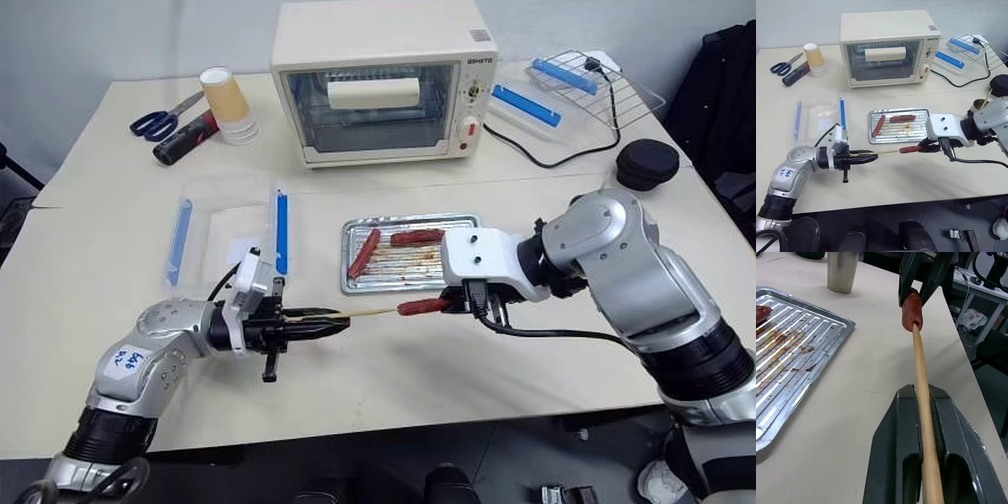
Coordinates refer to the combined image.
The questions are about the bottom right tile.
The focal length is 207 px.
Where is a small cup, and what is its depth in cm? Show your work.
Location: (843, 271)
Endpoints: (827, 272), (855, 272)
Apparent size = 855 - 827 = 28 px
True size ≈ 5.3 cm
Distance from the camera = focal length · true size / apparent size = 207 · 5.3 / 28 = 39.2 cm
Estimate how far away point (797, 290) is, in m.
0.355
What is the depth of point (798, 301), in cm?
30.7
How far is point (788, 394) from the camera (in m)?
0.182
